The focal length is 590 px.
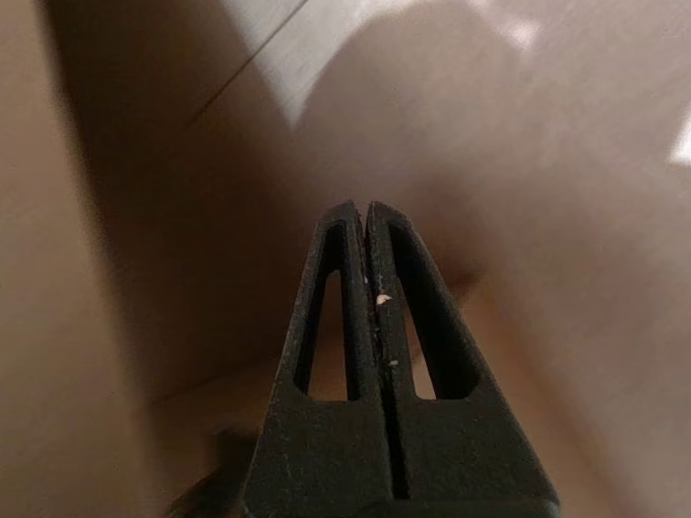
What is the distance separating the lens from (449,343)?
9.7cm

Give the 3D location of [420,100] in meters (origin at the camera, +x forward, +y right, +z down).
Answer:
(0.174, 0.022, -0.047)

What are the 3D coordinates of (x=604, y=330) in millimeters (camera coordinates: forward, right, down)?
(174, 74, 20)

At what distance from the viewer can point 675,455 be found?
0.180 m

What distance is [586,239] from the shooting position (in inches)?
6.51

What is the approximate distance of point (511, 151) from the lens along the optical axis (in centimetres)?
16.5

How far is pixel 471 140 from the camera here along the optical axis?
17.0 cm

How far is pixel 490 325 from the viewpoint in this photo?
0.189 metres

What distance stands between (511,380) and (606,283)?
4.2cm

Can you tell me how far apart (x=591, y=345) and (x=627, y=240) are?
0.036 metres

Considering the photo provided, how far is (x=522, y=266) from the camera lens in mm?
179

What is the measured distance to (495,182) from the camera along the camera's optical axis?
0.565ft

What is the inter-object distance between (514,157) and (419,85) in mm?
35

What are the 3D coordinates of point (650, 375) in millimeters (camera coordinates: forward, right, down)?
(173, 87, 33)

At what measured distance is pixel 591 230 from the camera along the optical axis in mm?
164
